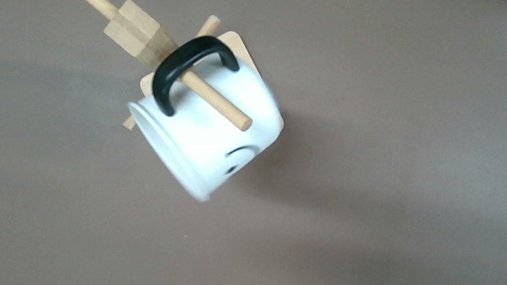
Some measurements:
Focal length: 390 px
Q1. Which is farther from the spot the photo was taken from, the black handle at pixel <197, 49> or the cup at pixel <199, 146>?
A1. The cup

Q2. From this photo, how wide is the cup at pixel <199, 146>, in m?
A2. 0.097 m

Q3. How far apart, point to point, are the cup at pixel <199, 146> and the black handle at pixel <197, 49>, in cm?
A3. 7.1 cm

